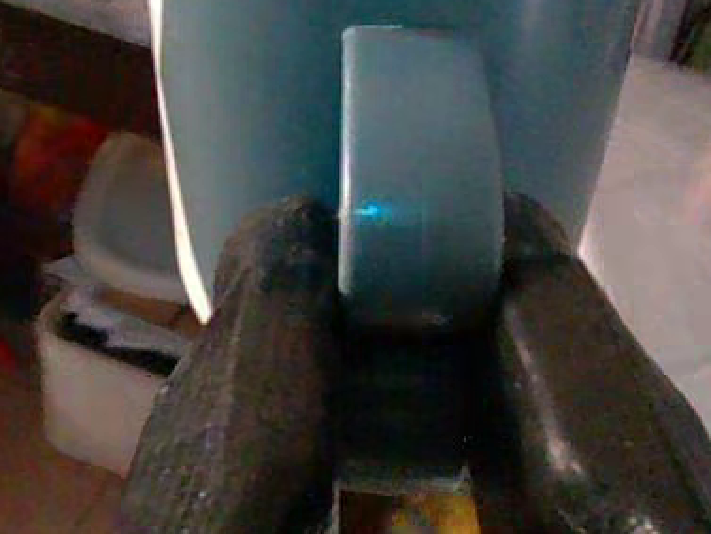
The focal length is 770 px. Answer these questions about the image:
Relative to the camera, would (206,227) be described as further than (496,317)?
Yes

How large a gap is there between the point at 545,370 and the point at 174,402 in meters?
0.030

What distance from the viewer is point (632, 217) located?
0.392 metres

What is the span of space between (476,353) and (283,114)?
0.121ft

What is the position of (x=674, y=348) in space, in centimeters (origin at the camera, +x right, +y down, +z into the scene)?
(11.7, 2.9, 28.9)

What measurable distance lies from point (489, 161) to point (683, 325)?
263 millimetres

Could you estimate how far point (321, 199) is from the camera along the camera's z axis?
9.1 centimetres

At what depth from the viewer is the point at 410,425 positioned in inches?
3.15

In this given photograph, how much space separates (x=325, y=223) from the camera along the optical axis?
8.2cm

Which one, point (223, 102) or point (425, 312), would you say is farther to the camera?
point (223, 102)

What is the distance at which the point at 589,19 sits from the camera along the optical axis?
9.7cm

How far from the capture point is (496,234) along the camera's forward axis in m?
0.070

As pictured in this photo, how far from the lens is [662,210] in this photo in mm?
407

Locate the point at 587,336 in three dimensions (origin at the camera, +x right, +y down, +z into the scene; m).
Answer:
(0.020, 0.006, 0.066)

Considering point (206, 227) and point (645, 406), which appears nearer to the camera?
point (645, 406)

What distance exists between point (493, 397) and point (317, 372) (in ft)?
0.053

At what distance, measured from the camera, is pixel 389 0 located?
0.083 m

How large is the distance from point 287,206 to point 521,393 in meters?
0.035

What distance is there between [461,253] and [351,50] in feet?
0.088

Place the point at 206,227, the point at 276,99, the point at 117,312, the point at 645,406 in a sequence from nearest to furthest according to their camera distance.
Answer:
the point at 645,406 → the point at 276,99 → the point at 206,227 → the point at 117,312

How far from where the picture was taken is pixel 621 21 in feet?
0.342

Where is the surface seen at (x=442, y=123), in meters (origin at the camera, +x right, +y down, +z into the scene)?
(0.008, -0.014, 0.073)

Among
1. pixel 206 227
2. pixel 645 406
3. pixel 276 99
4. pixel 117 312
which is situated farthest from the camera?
pixel 117 312
